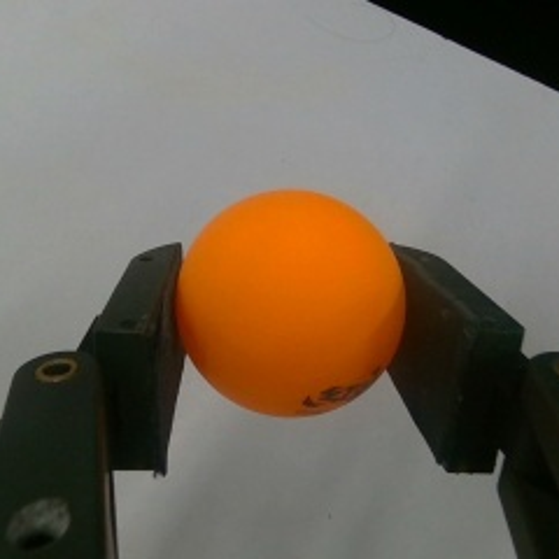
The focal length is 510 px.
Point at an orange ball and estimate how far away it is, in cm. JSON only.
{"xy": [259, 348], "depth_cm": 8.0}
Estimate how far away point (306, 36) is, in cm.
28.1
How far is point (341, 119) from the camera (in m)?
0.250
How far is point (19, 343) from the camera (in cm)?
17.0
